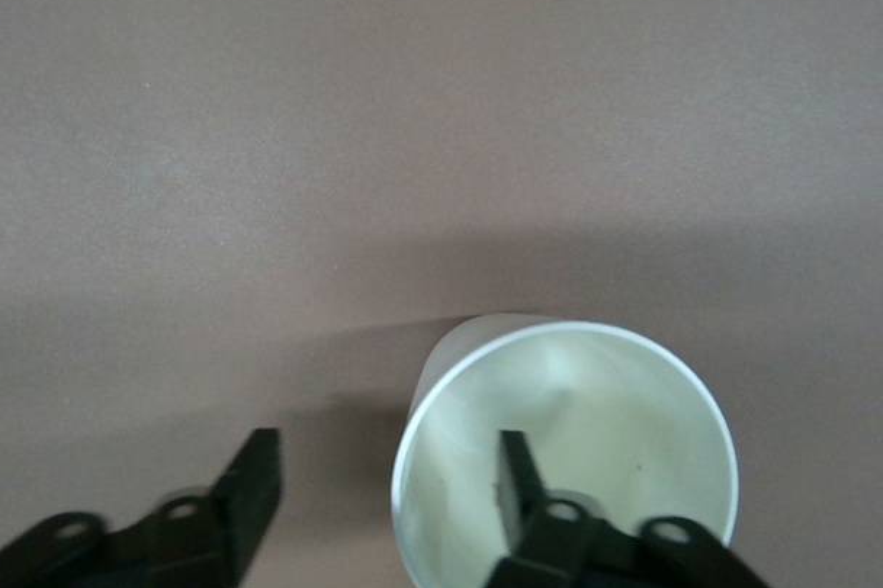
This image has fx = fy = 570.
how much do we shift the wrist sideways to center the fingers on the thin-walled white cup 0.070 metres right
